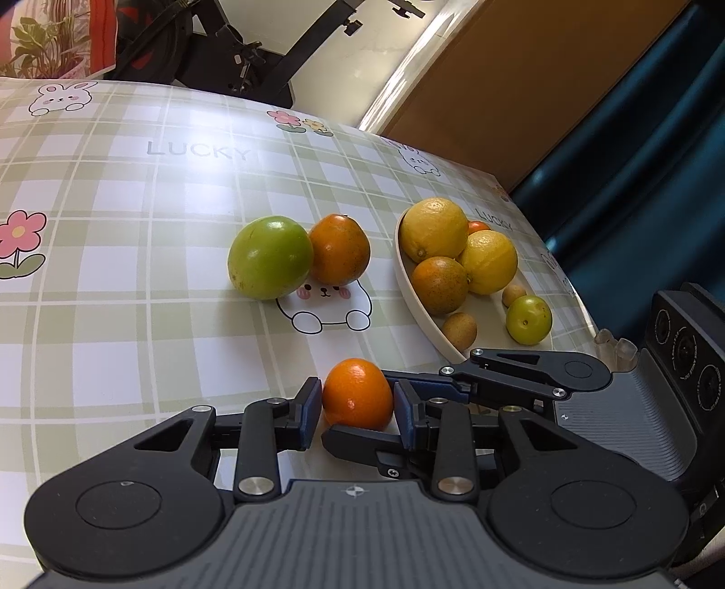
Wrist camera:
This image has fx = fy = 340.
- What's the green fruit at column 270, row 254's width?
- ~1.8 inches.
- The small orange at column 356, row 391 to the beige plate at column 487, row 309, how far?
- ~8.0 inches.
- closer one? the green fruit at column 270, row 254 / the beige plate
- The green fruit.
- Find the depth of the small orange at column 356, row 391.
- ~5.7 inches.
